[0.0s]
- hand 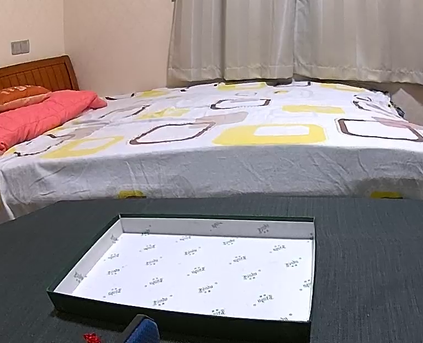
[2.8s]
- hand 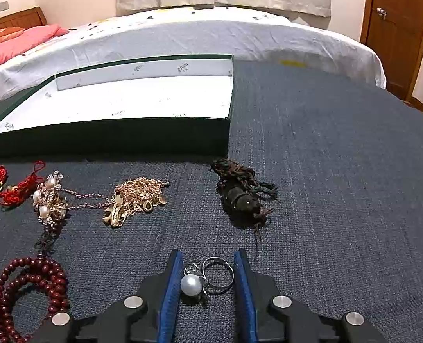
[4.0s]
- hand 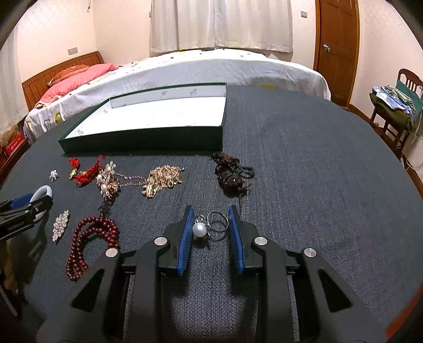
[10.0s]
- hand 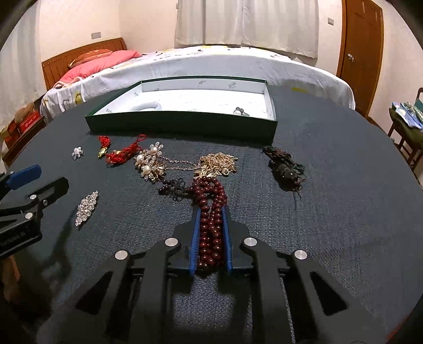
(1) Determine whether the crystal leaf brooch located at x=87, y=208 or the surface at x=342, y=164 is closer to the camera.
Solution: The crystal leaf brooch located at x=87, y=208
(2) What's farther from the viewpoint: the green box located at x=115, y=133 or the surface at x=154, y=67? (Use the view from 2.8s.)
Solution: The surface at x=154, y=67
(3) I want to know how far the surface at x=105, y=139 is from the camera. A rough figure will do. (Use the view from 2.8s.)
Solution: 0.2 metres
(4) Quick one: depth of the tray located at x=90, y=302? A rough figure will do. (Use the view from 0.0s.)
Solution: 0.4 metres
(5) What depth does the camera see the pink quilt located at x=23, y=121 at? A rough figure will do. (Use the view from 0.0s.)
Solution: 1.4 metres
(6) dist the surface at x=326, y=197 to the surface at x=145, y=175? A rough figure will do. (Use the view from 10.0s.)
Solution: 0.2 metres
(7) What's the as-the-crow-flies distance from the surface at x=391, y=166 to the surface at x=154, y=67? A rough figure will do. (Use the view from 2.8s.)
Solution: 0.3 metres
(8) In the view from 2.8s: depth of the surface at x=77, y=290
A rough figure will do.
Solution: 0.1 metres
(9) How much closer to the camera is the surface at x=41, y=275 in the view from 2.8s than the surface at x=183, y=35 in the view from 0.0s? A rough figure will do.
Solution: 1.9 metres
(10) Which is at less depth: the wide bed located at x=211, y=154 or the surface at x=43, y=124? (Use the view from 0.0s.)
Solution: The wide bed located at x=211, y=154
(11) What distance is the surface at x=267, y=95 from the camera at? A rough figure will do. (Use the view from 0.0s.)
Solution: 1.5 metres
